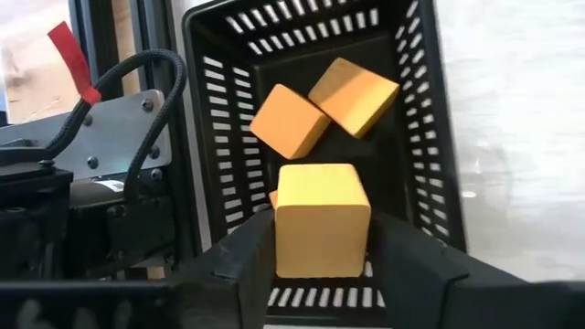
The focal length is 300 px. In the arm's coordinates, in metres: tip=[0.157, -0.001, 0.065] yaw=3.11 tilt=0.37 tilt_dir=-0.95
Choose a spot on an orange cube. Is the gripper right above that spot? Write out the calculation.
Orange cube: at (322, 219)
Where the gripper would land: (322, 218)
Error right in the picture ≈ 0.003 m
Error up in the picture ≈ 0.004 m
Picture right, in the arm's axes = (cos(yaw), sin(yaw)) = (cos(3.11), sin(3.11)) = (-1.000, 0.032)
Picture up, in the arm's axes = (-sin(yaw), cos(yaw)) = (-0.032, -1.000)
Move = error right · picture right + error up · picture up = 0.003 · (-1.000, 0.032) + 0.004 · (-0.032, -1.000) = (-0.003, -0.004) m
Goal = tip + move = (0.157, -0.001) + (-0.003, -0.004) = (0.154, -0.005) m
Distance to move = √((-0.003)² + (-0.004)²) = 0.005 m
Lined up (within 0.02 m)? 0.005 < 0.02, so yes
